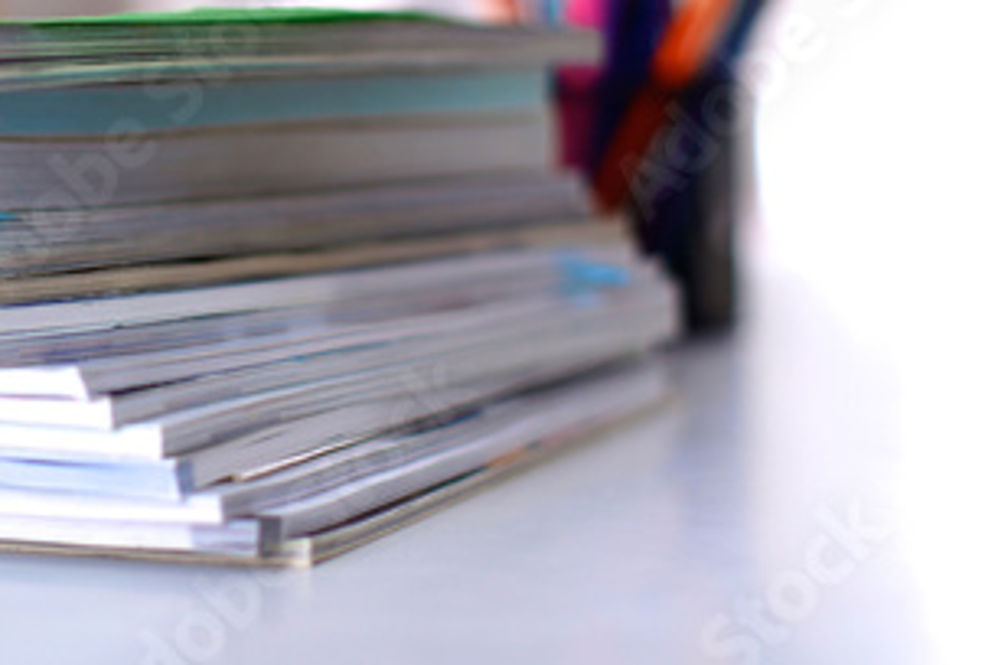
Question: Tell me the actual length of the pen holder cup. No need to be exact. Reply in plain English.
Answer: That's around 98 millimeters.

